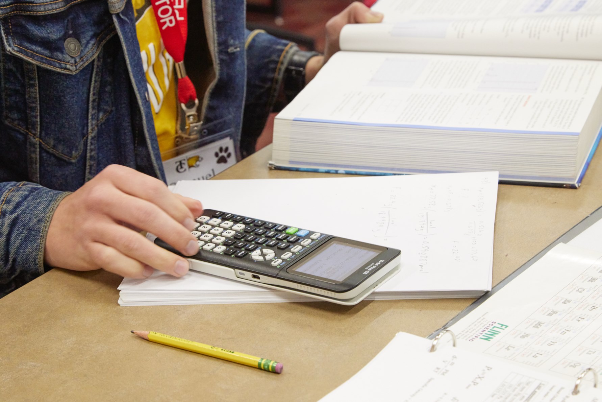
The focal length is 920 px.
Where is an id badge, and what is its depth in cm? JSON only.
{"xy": [200, 157], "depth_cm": 95.1}
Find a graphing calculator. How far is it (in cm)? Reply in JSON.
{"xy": [290, 258], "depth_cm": 61.2}
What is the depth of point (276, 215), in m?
0.69
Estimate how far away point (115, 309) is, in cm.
61.1
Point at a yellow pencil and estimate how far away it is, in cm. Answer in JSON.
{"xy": [211, 350], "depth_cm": 55.9}
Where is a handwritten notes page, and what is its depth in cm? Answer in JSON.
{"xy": [372, 217], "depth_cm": 67.4}
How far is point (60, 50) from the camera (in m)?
0.80
